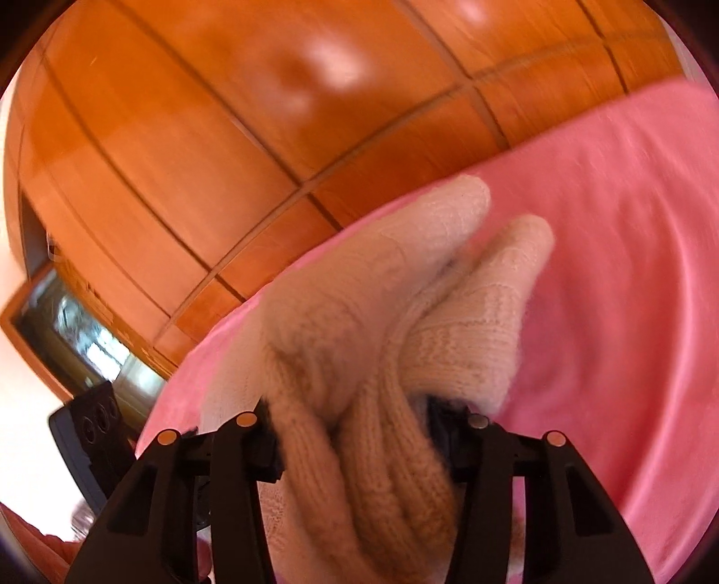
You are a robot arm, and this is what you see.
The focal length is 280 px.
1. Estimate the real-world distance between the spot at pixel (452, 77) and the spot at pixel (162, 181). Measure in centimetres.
69.7
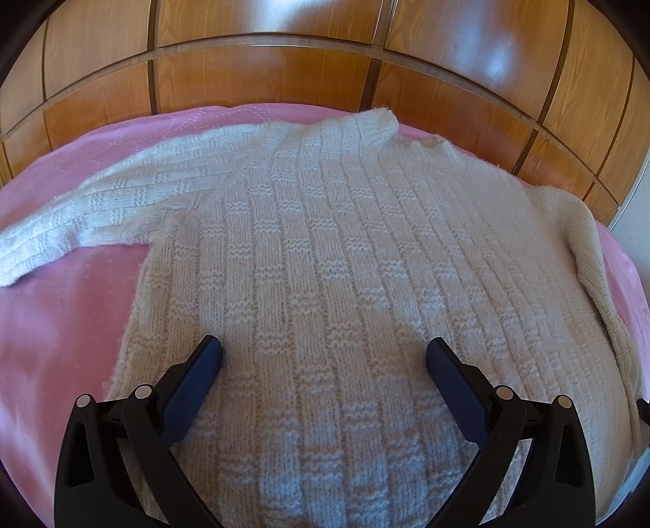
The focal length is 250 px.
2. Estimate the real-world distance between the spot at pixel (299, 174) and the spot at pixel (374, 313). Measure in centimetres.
12.5
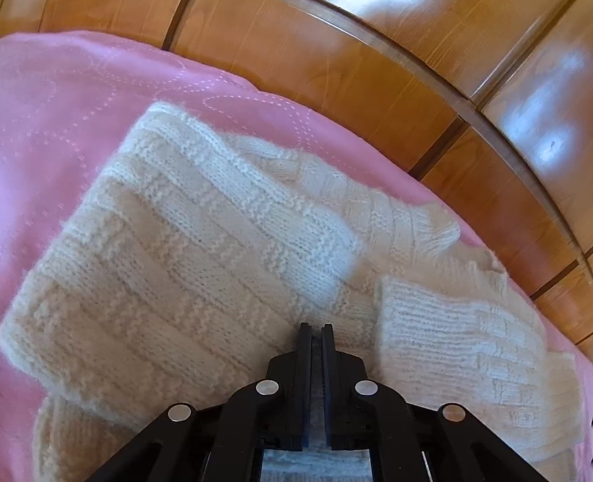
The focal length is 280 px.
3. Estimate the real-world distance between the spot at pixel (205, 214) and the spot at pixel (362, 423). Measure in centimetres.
10.1
